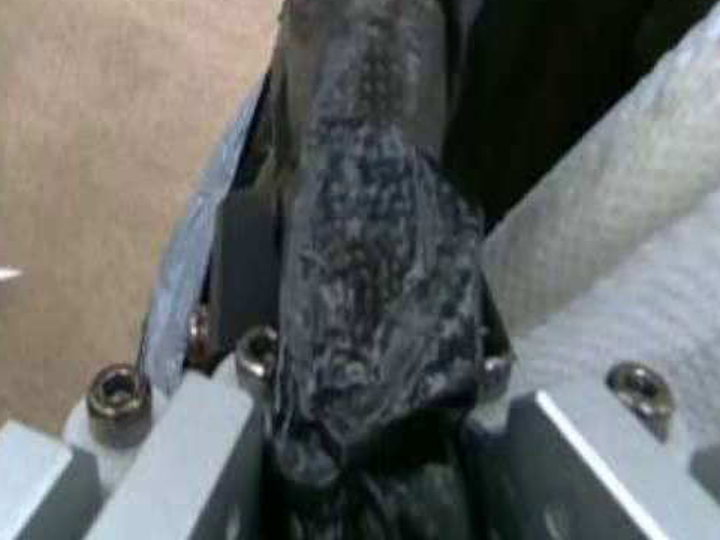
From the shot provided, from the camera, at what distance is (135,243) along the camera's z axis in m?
0.81

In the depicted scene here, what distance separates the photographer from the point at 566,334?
5.90 inches

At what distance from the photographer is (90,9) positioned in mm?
1056

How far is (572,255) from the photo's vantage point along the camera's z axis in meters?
0.15

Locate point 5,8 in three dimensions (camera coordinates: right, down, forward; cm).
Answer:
(-51.0, -28.2, 97.7)

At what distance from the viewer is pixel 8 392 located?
0.64m

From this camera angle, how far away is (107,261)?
776 mm

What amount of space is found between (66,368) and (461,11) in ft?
2.12

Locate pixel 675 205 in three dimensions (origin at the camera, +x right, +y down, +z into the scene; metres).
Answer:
(0.055, -0.009, 0.137)

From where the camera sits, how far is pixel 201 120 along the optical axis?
992mm

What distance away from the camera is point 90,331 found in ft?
2.35

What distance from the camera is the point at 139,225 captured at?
82.9cm

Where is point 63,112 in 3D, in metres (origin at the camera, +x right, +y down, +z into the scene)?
(-0.381, -0.151, 0.893)
